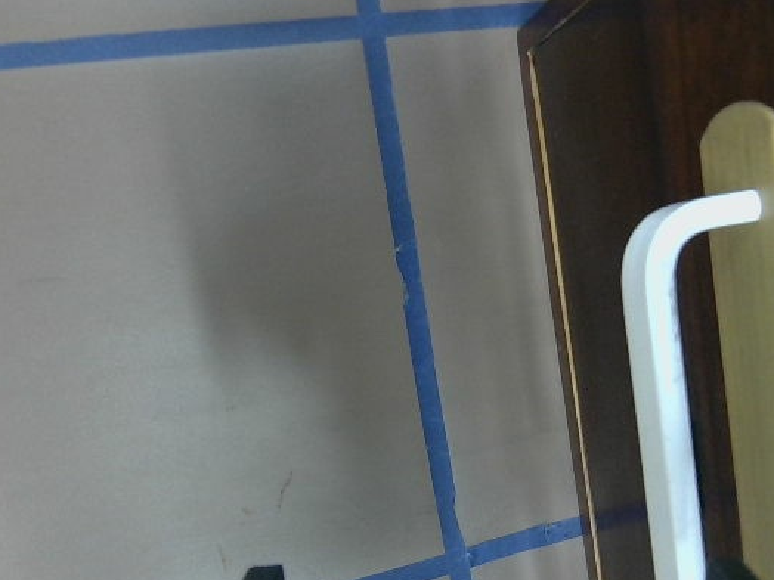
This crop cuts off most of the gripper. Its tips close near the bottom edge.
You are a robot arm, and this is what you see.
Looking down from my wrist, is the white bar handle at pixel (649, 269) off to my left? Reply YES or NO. NO.
